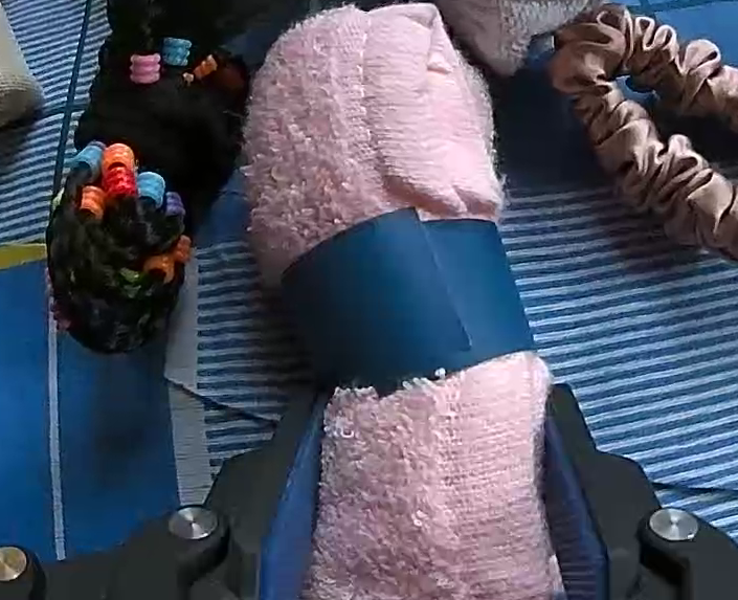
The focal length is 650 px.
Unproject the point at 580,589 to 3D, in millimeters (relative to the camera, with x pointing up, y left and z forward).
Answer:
(-38, -26, 74)

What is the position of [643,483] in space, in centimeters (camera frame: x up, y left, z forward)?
(-2.7, -3.8, 8.2)

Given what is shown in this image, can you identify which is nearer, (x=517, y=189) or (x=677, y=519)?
(x=677, y=519)

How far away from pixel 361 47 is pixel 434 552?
3.57 inches

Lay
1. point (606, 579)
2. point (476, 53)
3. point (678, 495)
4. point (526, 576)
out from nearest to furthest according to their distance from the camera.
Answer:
1. point (606, 579)
2. point (526, 576)
3. point (678, 495)
4. point (476, 53)

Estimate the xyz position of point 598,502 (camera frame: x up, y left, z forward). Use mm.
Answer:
(-28, -30, 80)

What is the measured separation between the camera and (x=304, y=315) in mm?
114

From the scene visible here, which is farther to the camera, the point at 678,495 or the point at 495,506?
the point at 678,495

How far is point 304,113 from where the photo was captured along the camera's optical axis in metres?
0.12

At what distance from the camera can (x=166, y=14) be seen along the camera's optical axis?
131mm

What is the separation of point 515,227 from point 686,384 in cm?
5.2

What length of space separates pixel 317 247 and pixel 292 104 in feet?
0.10

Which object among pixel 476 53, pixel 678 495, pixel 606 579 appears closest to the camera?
pixel 606 579

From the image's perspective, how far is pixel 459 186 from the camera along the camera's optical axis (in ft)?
0.36

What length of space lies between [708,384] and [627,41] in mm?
79

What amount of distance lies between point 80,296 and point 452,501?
3.36 inches

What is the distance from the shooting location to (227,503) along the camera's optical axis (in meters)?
0.09

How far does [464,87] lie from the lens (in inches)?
4.74

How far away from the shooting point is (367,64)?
11.5 centimetres

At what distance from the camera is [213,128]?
140 mm

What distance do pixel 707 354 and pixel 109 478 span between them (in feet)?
0.46

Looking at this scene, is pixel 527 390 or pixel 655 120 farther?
pixel 655 120

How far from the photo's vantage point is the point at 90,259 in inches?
4.86
